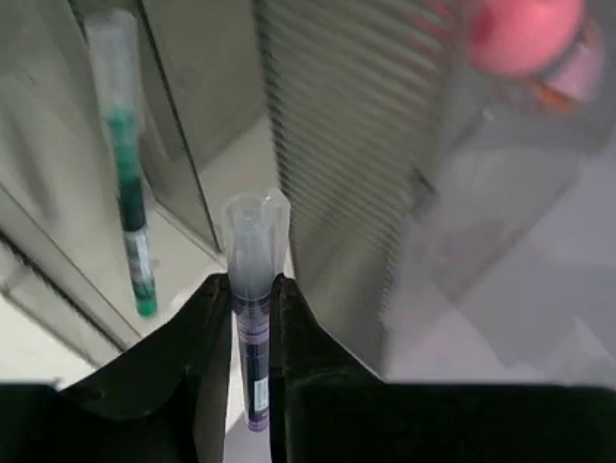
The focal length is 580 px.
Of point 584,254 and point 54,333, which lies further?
point 584,254

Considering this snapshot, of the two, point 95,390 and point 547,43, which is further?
point 547,43

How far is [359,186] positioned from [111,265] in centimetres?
20.5

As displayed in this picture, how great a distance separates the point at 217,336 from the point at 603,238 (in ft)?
1.36

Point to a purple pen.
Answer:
(253, 249)

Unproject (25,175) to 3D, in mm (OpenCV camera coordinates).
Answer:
(-122, -24, 240)

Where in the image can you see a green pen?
(126, 189)

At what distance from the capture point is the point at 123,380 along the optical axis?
7.9cm

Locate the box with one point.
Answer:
[350, 87]

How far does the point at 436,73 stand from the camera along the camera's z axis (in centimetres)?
11.7

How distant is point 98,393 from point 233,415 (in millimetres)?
640

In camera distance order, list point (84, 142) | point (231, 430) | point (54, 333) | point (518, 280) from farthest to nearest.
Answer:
point (231, 430) → point (518, 280) → point (54, 333) → point (84, 142)

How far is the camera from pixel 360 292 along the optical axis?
22.5cm

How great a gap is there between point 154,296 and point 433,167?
0.16 metres

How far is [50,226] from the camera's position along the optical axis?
10.58 inches

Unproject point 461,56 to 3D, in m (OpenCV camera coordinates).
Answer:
(0.030, -0.034, 0.114)

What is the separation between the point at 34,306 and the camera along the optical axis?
0.29 metres

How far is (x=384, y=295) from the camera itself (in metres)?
0.21

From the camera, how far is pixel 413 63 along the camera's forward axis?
119 mm

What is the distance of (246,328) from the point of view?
14.3cm
